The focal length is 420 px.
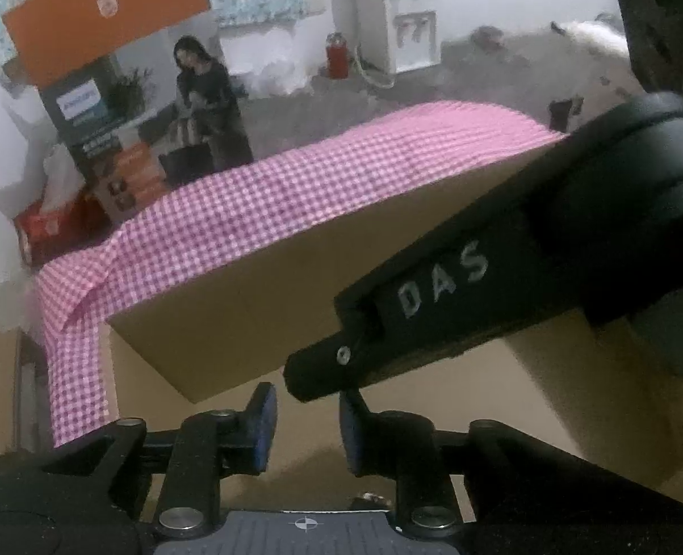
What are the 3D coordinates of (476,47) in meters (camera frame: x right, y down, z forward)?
(0.633, -1.052, 1.698)

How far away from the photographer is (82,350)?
0.303 metres

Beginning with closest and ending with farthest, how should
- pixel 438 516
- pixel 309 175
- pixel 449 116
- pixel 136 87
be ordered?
1. pixel 438 516
2. pixel 309 175
3. pixel 449 116
4. pixel 136 87

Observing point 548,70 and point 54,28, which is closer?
point 54,28

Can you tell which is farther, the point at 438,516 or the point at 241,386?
the point at 241,386

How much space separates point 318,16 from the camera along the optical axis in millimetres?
1452

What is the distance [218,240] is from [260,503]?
0.221 m

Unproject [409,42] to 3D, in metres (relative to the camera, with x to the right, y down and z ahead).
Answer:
(0.272, -0.902, 1.462)

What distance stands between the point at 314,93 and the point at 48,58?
3.225 ft

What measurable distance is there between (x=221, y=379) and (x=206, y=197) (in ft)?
0.590

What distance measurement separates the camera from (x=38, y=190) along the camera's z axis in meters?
1.164

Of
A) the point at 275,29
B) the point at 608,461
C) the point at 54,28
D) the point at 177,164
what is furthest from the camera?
the point at 275,29

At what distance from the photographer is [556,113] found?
2.259 feet

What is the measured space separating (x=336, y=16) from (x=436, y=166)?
142.6cm

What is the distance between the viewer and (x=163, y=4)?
2.328 ft

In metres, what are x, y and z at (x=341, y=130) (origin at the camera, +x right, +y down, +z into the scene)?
(0.004, -0.457, 1.286)

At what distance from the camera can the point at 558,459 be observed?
75mm

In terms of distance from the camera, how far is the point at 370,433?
0.098 metres

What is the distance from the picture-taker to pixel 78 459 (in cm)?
7.3

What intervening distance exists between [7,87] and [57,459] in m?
1.639

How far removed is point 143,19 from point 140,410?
2.831ft

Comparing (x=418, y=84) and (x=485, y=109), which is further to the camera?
(x=418, y=84)

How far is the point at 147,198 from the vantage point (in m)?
1.005
